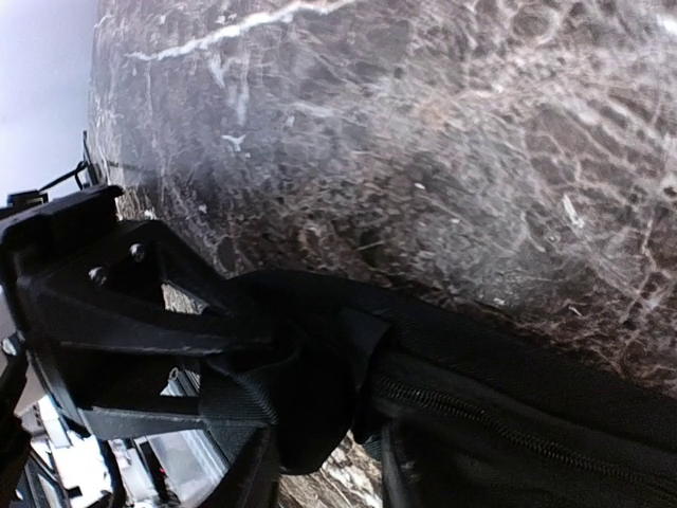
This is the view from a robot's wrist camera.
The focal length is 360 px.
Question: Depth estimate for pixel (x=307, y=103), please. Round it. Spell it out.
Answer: four inches

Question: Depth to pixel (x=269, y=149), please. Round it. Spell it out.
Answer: five inches

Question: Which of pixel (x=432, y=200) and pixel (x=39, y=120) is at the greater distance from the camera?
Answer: pixel (x=39, y=120)

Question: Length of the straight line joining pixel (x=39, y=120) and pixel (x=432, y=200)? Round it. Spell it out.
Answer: twenty-six inches

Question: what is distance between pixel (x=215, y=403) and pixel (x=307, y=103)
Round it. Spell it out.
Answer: four inches

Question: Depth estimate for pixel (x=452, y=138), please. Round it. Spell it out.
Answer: three inches

